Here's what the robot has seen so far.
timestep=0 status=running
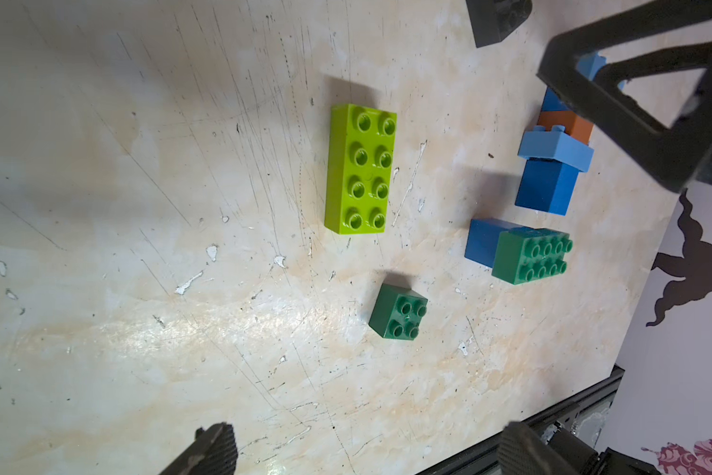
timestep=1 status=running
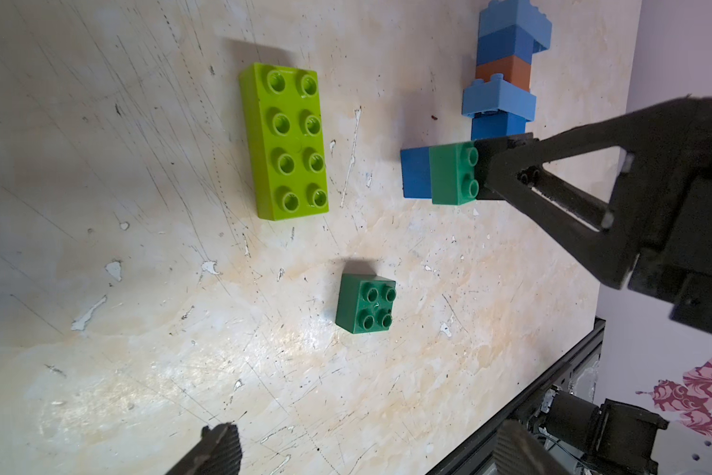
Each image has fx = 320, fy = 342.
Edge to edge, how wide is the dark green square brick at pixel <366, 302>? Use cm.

Best guess: 3.7 centimeters.

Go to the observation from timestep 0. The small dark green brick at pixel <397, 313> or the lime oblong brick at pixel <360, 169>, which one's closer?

The lime oblong brick is nearer.

